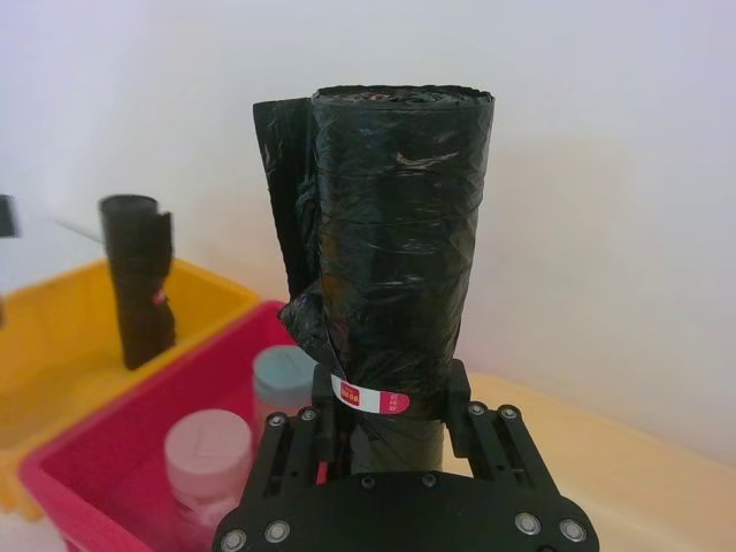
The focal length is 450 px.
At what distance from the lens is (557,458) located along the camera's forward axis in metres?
0.368

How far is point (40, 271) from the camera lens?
575mm

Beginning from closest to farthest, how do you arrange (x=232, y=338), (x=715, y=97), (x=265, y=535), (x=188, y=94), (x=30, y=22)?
(x=265, y=535) < (x=715, y=97) < (x=232, y=338) < (x=188, y=94) < (x=30, y=22)

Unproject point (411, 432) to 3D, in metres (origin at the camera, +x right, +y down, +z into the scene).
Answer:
(0.013, 0.052, 0.148)

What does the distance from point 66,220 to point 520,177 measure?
0.687m

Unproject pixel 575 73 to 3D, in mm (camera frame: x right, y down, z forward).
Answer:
(147, -145, 320)

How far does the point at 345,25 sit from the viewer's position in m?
0.394

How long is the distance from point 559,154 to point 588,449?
0.793 ft

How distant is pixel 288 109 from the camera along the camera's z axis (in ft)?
0.398

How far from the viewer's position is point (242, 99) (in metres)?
0.481

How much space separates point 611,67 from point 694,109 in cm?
6.0

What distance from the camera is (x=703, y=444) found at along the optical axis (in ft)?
1.184

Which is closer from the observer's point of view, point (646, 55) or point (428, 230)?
point (428, 230)

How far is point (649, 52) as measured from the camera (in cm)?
29.4

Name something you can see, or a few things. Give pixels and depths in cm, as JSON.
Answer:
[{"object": "garbage bag", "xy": [397, 230], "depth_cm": 11.5}]

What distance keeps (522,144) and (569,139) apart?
0.035 m

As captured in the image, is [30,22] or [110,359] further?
[30,22]

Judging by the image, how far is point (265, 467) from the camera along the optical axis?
0.412 ft
